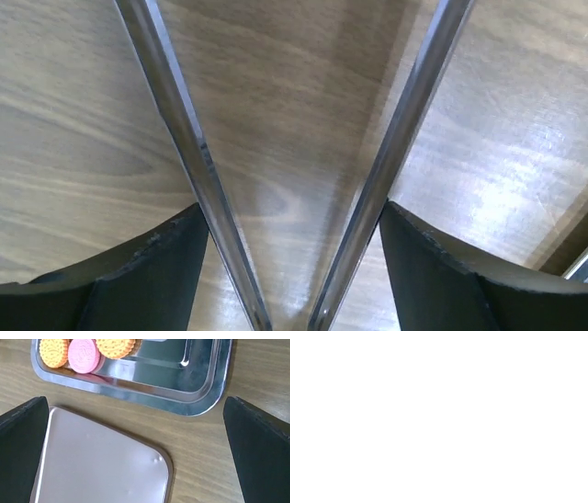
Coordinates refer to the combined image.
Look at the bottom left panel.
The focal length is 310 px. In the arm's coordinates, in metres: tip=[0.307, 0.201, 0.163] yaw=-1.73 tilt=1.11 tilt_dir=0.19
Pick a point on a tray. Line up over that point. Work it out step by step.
Tray: at (211, 393)
Spot straight below the gripper: (230, 412)
Offset right in the image ~ -0.012 m
Offset up in the image ~ 0.016 m
Image right, in the arm's axes = (cos(yaw), sin(yaw)) = (cos(-1.73), sin(-1.73)) = (-0.159, -0.987)
Image up, in the arm's axes = (-sin(yaw), cos(yaw)) = (0.987, -0.159)
Move = offset right * image right + offset up * image up = -0.012 * (-0.159, -0.987) + 0.016 * (0.987, -0.159) = (0.018, 0.009) m
New position = tip + move = (0.307, 0.201) + (0.018, 0.009) = (0.325, 0.210) m
Length of the move = sqrt(0.018**2 + 0.009**2) = 0.02012 m
Lined up before the move (within 0.02 m)? 0.02012 >= 0.02, so no
